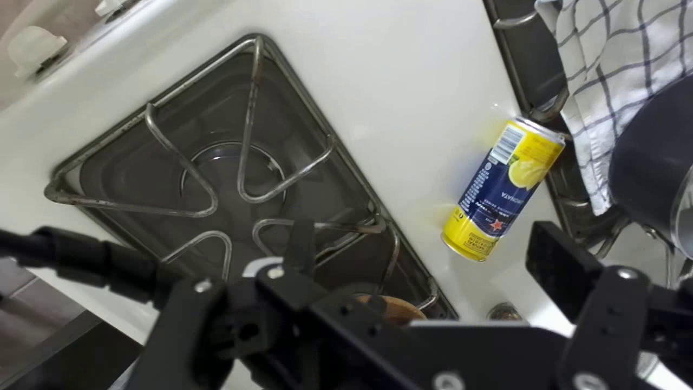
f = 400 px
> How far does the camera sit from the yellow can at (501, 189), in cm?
It's about 38 centimeters away.
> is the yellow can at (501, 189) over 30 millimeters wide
yes
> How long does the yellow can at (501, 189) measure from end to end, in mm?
That's around 146 millimeters.
